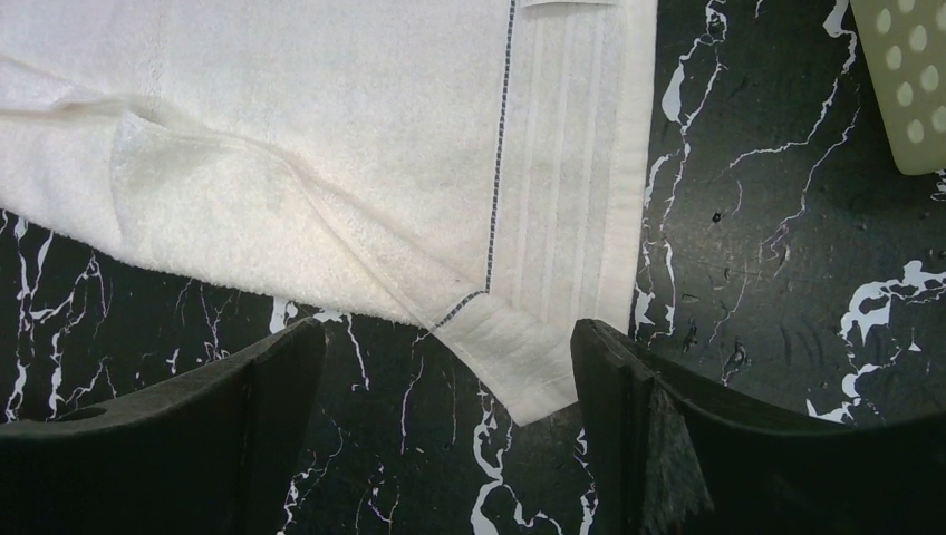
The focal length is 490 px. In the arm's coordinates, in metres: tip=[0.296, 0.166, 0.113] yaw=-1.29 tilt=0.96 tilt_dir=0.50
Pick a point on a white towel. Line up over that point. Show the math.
White towel: pixel (369, 156)
Spot straight below the gripper: (508, 316)
Offset right in the picture ≈ -0.078 m
Offset up in the picture ≈ 0.087 m
Picture right, in the arm's axes = (cos(yaw), sin(yaw)) = (cos(-1.29), sin(-1.29)) = (0.277, -0.961)
Picture up, in the arm's axes = (-sin(yaw), cos(yaw)) = (0.961, 0.277)
Move = offset right * picture right + offset up * picture up = -0.078 * (0.277, -0.961) + 0.087 * (0.961, 0.277) = (0.062, 0.099) m
New position = tip + move = (0.296, 0.166) + (0.062, 0.099) = (0.358, 0.265) m
Length of the move = sqrt(0.062^2 + 0.099^2) = 0.117 m
Lined up already (within 0.02 m)? 0.117 >= 0.02, so no
